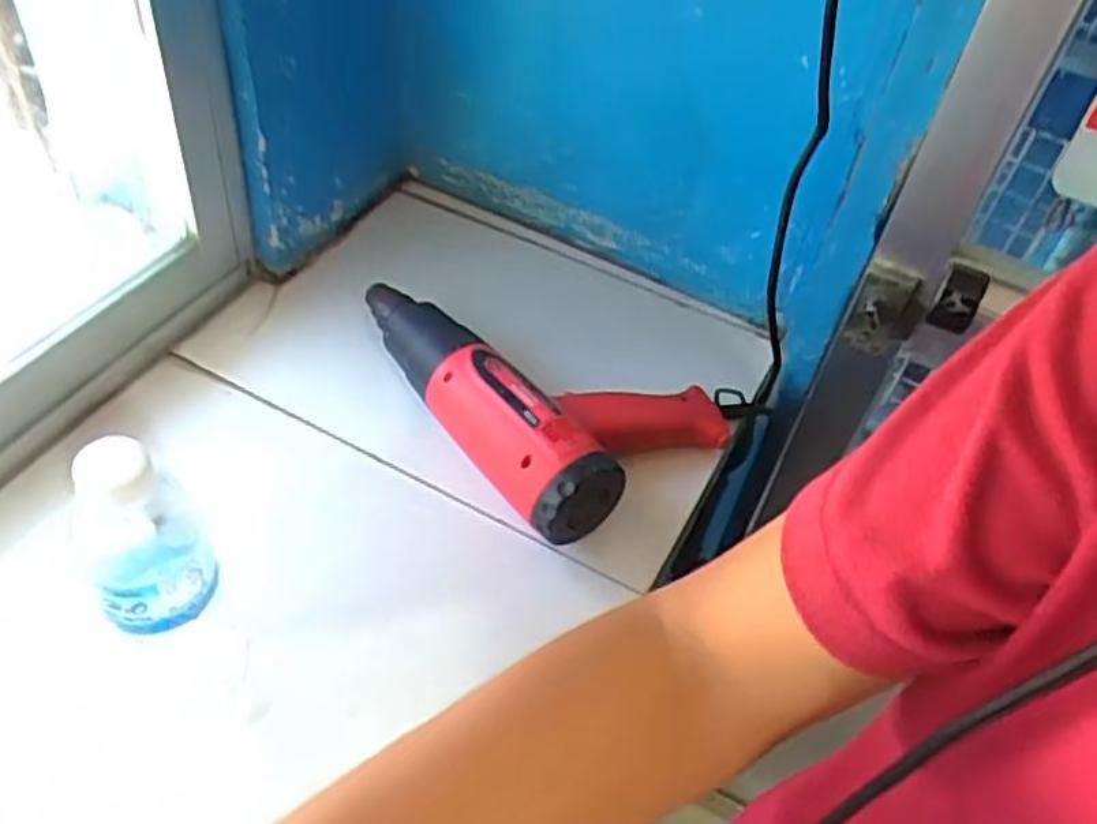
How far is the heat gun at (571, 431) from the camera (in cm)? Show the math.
Opposite edges: (373, 318), (730, 436)
Real size ~ 29.5 cm
Apparent size = sqrt((730 - 373)**2 + (436 - 318)**2) = 376 px
Focal length ~ 910 px
Distance = focal length * real size / apparent size = 910 * 29.5 / 376 = 71.4 cm
